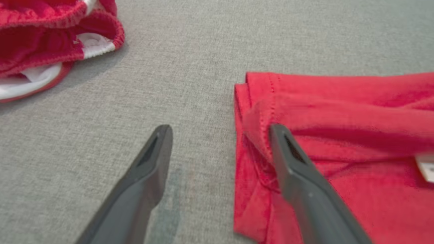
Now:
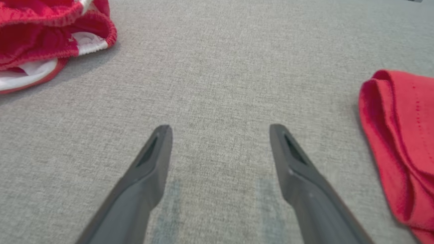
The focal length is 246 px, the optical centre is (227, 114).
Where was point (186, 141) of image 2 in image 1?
[203, 156]
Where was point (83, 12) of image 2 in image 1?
[87, 12]
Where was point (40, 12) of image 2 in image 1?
[42, 13]
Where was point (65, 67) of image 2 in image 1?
[70, 72]
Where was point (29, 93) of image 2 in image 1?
[32, 101]
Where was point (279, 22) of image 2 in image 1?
[299, 17]
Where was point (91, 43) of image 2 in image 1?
[97, 45]
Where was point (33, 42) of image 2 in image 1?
[35, 46]
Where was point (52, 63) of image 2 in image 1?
[56, 67]
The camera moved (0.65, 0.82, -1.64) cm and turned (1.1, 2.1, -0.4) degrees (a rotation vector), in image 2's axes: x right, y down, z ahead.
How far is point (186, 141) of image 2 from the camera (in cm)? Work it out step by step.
Same point in image 1: (203, 156)
Lens distortion: small
Corrected for the turn = (203, 156) rotated by (-1.1, -2.1, 0.4) degrees = (193, 161)
Shift in y = 161 − 141 = 20 px
Pixels from centre = 161 − 114 = 47 px
Depth = (focal length × move down − pixels from centre × move ahead) ÷ shift = (246 × 0.82 − 47 × (-1.64)) ÷ 20 = (201.72 − (-77.08)) ÷ 20 = 278.8 ÷ 20 = 13.9 cm
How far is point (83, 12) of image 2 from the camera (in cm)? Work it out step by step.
Same point in image 1: (87, 12)
Lens distortion: small
Corrected for the turn = (87, 12) rotated by (-1.1, -2.1, 0.4) degrees = (77, 14)
Shift in x = 77 − 83 = -6 px, too small to triangulate
Depth by eye ≈ 15.9 cm
